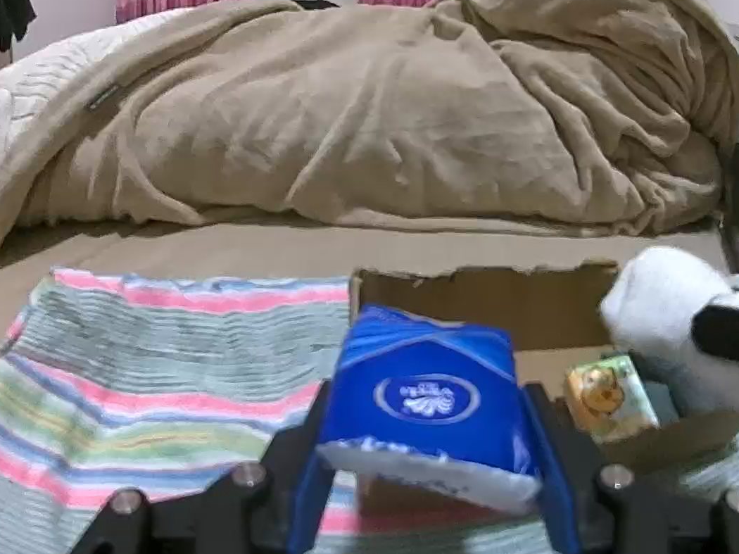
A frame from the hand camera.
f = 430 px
- Please work out how wide the blue tissue pack at (426, 398) is. Measure in cm.
= 5.0
- The tan blanket at (571, 93) — depth? Measure in cm.
= 47.9
